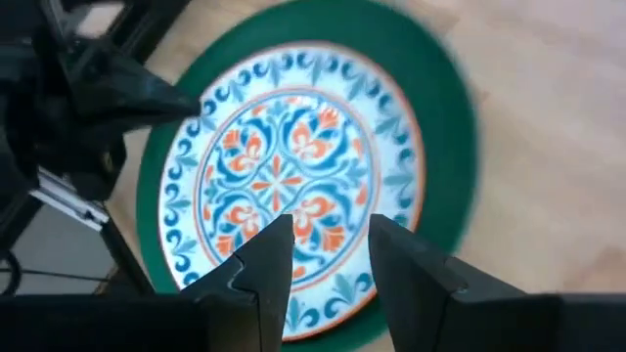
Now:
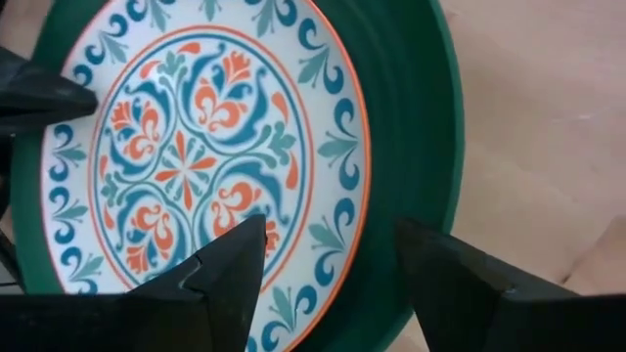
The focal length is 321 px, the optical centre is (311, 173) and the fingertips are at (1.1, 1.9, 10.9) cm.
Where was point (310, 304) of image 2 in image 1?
[366, 286]
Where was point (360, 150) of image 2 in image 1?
[415, 183]
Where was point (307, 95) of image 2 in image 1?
[379, 143]
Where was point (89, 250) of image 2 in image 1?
[187, 234]
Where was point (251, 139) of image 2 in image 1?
[332, 167]
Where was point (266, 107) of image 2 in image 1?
[346, 147]
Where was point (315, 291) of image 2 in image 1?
[370, 278]
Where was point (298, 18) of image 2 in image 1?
[380, 93]
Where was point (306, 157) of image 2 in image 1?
[374, 184]
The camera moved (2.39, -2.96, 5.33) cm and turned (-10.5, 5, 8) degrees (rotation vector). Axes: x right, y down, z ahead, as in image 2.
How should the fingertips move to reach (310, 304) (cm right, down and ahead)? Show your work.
Match in image 1: (366, 286)
Lens distortion: small
Without the rotation = (366, 286) rotated by (10.5, -5, -8) degrees = (346, 216)
Shift in y = 216 − 304 = -88 px
Pixels from centre = 216 − 173 = 43 px
Depth = (focal length × move down − pixels from centre × move ahead) ÷ shift = (321 × (-2.96) − 43 × 5.33) ÷ (-88) = (-950.16 − 229.19) ÷ (-88) = -1179.35 ÷ (-88) = 13.4 cm
Right of the camera = (x − centre x) × depth ÷ focal length = (310 − 311) × 13.4 ÷ 321 = 0.0 cm
Down from the camera = (y − centre y) × depth ÷ focal length = (304 − 173) × 13.4 ÷ 321 = 5.5 cm
Offset = (right, down, depth) − fingertips = (0.0, 5.5, 13.4) − (1.1, 1.9, 10.9) = (-1.1, 3.6, 2.5) cm
Would the fingertips close on that exact spot? no
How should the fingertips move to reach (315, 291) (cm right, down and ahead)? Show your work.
Match in image 1: (370, 278)
Lens distortion: small
Without the rotation = (370, 278) rotated by (10.5, -5, -8) degrees = (349, 208)
Shift in y = 208 − 291 = -83 px
Pixels from centre = 208 − 173 = 35 px
Depth = (focal length × move down − pixels from centre × move ahead) ÷ shift = (321 × (-2.96) − 35 × 5.33) ÷ (-83) = (-950.16 − 186.55) ÷ (-83) = -1136.71 ÷ (-83) = 13.7 cm
Right of the camera = (x − centre x) × depth ÷ focal length = (315 − 311) × 13.7 ÷ 321 = 0.2 cm
Down from the camera = (y − centre y) × depth ÷ focal length = (291 − 173) × 13.7 ÷ 321 = 5.0 cm
Offset = (right, down, depth) − fingertips = (0.2, 5.0, 13.7) − (1.1, 1.9, 10.9) = (-0.9, 3.1, 2.8) cm
Would the fingertips close on that exact spot? no
